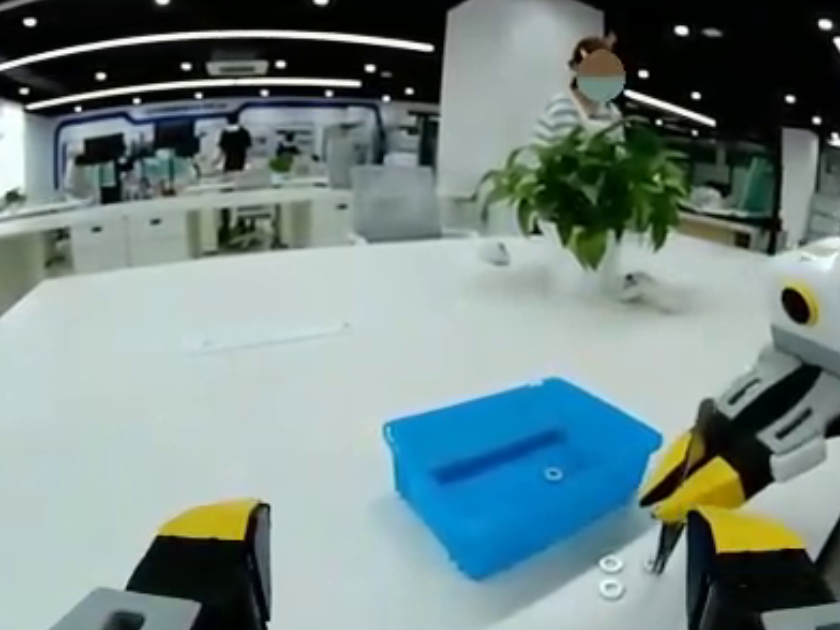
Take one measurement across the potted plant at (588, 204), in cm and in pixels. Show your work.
Physical size ≈ 24.2 cm
Opposite edges: (566, 137), (608, 263)
Size in the image = sqrt((608 - 566)^2 + (263 - 137)^2) = 133 px
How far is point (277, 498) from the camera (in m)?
0.280
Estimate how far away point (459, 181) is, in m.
3.513
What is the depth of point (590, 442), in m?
0.355
